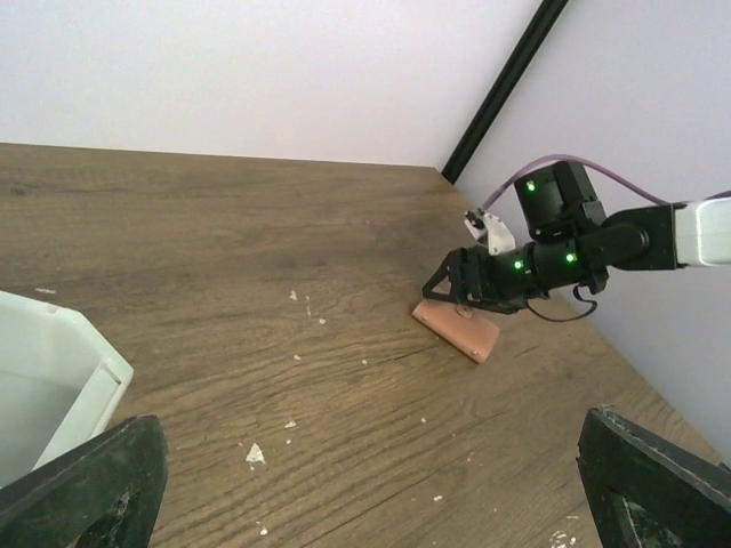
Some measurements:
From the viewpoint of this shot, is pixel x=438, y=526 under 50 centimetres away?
Yes
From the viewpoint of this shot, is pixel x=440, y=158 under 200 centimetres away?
Yes
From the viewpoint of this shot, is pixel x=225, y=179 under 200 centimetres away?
Yes
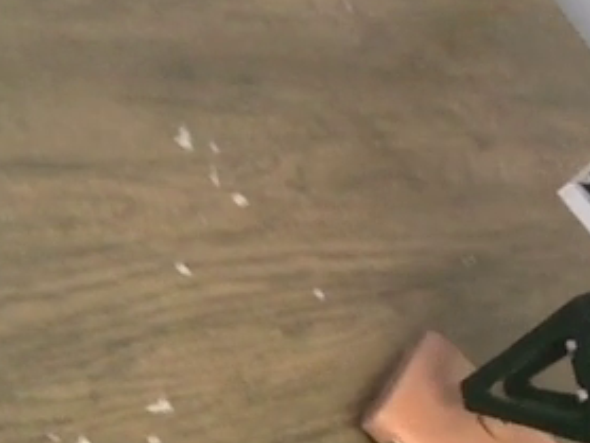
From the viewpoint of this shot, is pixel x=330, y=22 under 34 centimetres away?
No
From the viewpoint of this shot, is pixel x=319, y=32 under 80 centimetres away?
Yes
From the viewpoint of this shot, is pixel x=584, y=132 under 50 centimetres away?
No
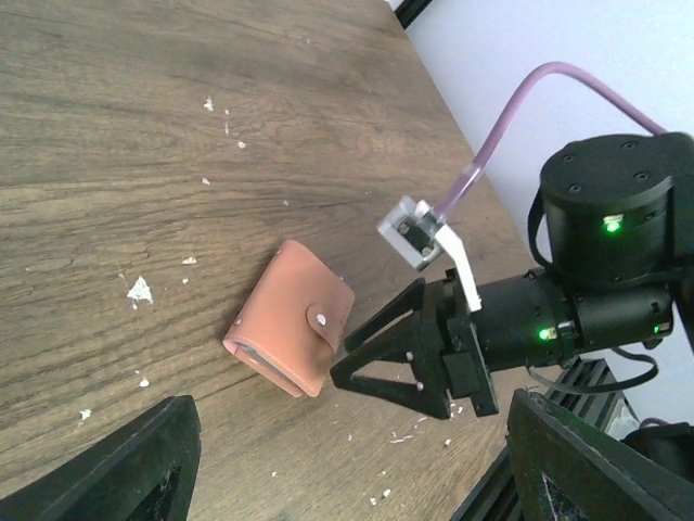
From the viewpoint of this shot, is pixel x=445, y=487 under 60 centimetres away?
Yes
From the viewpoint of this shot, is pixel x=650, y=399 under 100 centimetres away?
Yes
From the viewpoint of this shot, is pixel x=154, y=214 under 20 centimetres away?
No
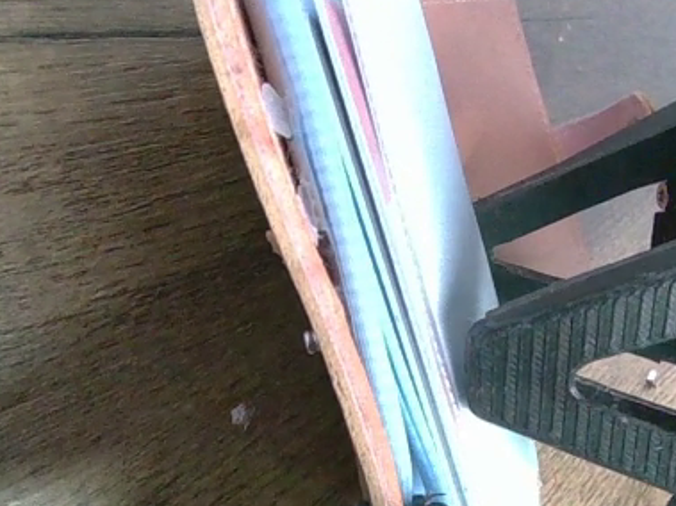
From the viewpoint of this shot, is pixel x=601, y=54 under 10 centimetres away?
No
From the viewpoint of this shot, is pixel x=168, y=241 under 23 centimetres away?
Yes
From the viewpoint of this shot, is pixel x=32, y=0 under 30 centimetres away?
Yes
